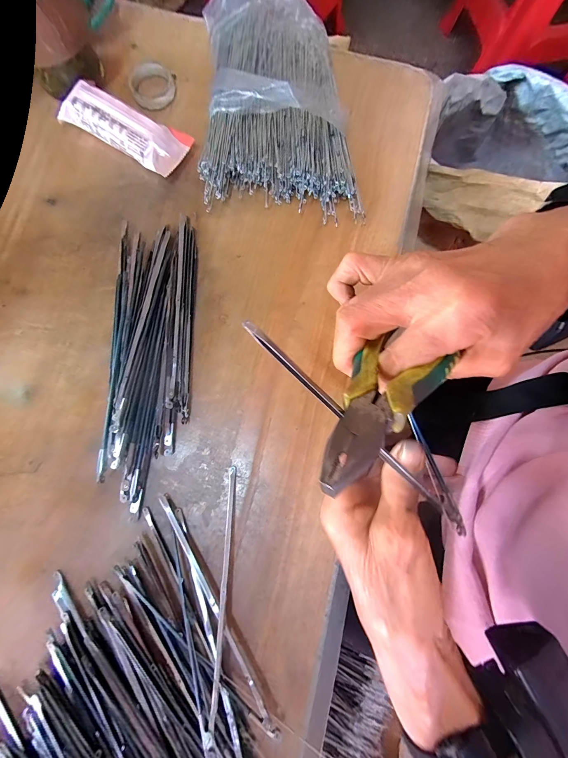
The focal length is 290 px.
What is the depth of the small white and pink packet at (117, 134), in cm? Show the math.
Endpoints: (64, 98), (183, 161)
Physical size ≈ 13.5 cm
Apparent size = √((183 - 64)² + (161 - 98)²) = 135 px
Depth = focal length × physical size / apparent size = 290 × 13.5 / 135 = 29.0 cm
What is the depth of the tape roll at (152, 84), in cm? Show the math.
Endpoints: (152, 62), (152, 111)
Physical size ≈ 5.4 cm
Apparent size = 111 - 62 = 49 px
Depth = focal length × physical size / apparent size = 290 × 5.4 / 49 = 32.0 cm
